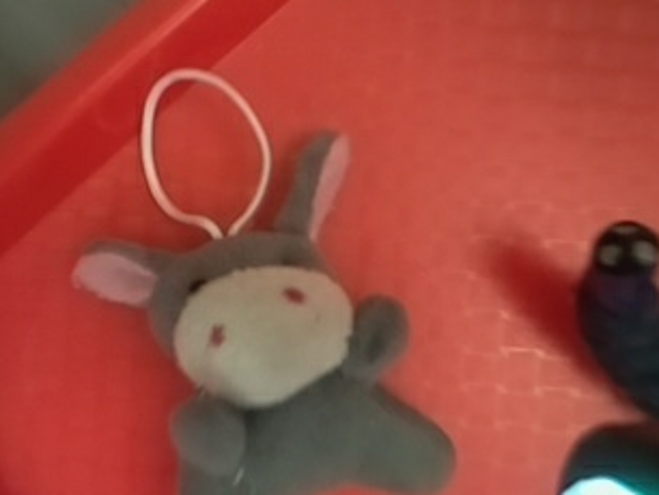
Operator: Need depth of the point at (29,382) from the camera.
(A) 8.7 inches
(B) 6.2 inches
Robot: (B) 6.2 inches
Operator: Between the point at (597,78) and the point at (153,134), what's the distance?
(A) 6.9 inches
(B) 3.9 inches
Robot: (B) 3.9 inches
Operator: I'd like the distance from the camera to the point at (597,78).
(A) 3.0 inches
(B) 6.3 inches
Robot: (B) 6.3 inches
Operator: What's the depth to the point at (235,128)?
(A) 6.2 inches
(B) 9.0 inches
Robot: (A) 6.2 inches
